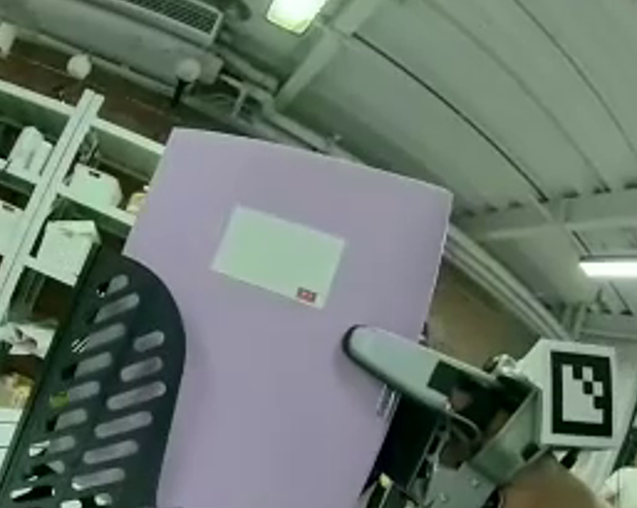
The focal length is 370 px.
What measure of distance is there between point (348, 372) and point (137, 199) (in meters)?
1.971

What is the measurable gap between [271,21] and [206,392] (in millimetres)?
1966

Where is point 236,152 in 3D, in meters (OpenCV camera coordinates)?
(-0.063, -0.085, 0.310)

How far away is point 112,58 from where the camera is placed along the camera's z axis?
2372 millimetres

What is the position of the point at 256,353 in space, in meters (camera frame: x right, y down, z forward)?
(-0.041, 0.070, 0.262)

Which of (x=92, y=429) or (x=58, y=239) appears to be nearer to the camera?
(x=92, y=429)

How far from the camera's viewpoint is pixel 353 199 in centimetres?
30.4

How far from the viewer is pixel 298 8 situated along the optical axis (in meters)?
1.693

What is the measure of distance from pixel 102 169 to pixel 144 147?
659mm

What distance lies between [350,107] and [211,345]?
2895mm

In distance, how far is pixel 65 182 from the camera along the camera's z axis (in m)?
1.714

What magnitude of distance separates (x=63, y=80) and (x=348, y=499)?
315.5 cm

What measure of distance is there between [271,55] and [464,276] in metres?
2.632

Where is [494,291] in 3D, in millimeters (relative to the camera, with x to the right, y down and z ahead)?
(1731, 311, 3878)

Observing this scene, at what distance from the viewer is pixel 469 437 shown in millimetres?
242

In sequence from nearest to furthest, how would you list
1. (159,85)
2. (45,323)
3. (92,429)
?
1. (92,429)
2. (45,323)
3. (159,85)

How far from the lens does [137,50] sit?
226.9 centimetres

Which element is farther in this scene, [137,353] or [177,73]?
[177,73]

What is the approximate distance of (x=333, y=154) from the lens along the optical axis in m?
2.787

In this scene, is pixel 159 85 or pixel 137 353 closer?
pixel 137 353

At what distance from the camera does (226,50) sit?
2.417m

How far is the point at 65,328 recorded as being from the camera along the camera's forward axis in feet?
0.775

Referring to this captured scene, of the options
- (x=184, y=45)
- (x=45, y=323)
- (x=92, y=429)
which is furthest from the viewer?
(x=184, y=45)
